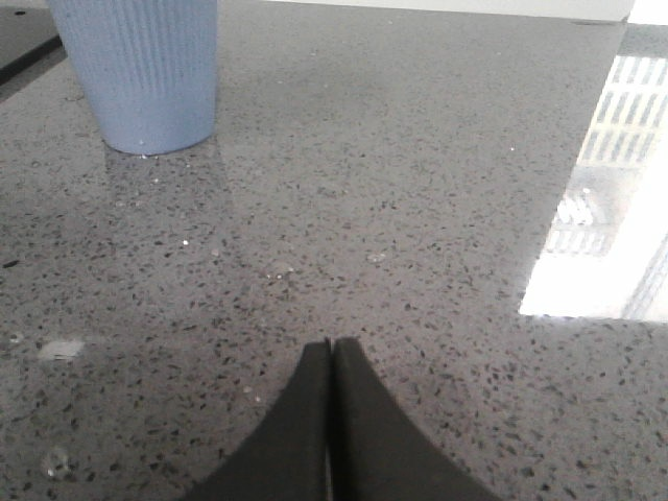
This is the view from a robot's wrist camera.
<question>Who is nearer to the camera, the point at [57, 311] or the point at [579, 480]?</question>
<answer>the point at [579, 480]</answer>
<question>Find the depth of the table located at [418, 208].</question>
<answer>24.3 cm</answer>
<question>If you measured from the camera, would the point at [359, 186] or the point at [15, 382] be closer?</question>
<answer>the point at [15, 382]</answer>
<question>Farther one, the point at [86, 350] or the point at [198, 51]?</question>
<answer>the point at [198, 51]</answer>
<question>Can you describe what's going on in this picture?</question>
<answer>A glossy, speckled grey surface fills most of the view, with bright light reflecting off its right side. The lower part of a light blue, ribbed container stands near the top left. Dark gripper fingers reach in from the bottom edge, and they don't appear to be holding anything.</answer>
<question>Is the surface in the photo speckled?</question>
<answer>Yes, with dark and light flecks.</answer>
